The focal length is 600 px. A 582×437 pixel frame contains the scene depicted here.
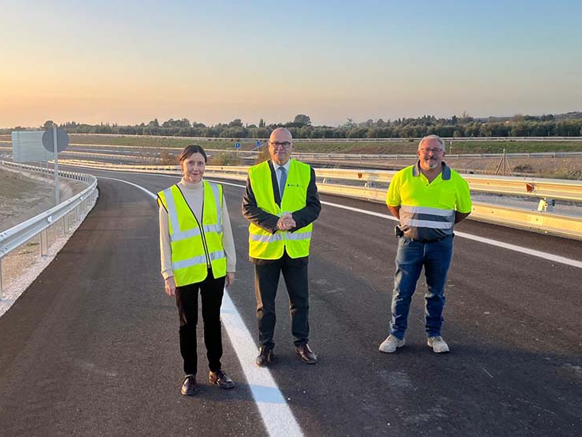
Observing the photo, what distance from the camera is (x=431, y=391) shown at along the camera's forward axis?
434cm

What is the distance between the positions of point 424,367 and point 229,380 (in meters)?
1.55

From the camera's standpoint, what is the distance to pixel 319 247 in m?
10.5

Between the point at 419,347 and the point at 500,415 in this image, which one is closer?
the point at 500,415

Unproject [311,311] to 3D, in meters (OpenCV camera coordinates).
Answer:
(0.22, 0.99, 6.49)

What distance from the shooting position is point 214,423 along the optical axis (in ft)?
12.6

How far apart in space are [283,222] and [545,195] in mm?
8969

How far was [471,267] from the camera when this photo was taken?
8.47 m

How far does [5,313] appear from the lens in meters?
6.54

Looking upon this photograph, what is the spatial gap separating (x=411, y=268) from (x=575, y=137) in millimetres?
64123

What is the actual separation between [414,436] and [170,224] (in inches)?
86.1

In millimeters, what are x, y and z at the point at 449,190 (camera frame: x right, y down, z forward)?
(1381, -246, 5318)

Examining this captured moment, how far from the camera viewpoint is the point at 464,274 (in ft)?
26.3

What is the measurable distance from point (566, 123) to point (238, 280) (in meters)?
76.8

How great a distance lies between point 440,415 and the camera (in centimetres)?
393

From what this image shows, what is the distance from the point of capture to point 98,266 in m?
9.28

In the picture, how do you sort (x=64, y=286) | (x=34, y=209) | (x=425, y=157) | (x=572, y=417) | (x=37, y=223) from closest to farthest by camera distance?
(x=572, y=417)
(x=425, y=157)
(x=64, y=286)
(x=37, y=223)
(x=34, y=209)

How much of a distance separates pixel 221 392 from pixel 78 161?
78090 millimetres

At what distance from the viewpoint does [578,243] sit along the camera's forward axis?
9.90 m

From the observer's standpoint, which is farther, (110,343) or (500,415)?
(110,343)

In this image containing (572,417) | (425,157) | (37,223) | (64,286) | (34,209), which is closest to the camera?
(572,417)

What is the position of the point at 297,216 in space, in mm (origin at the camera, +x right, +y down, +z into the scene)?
(50, -16, 4888)

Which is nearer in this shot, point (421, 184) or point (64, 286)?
point (421, 184)
